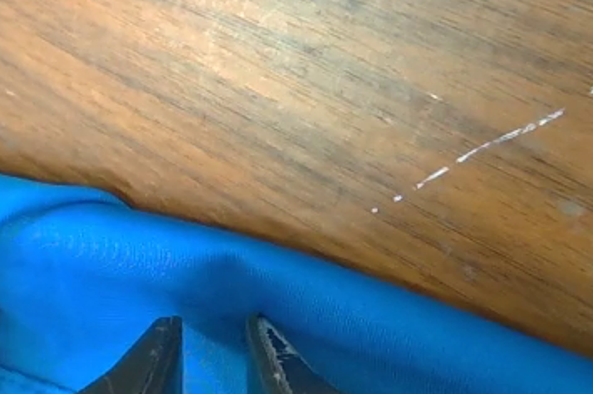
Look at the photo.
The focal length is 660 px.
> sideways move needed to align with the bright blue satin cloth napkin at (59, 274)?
left by 4.0 centimetres
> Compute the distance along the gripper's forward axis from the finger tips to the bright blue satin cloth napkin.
2.3 centimetres
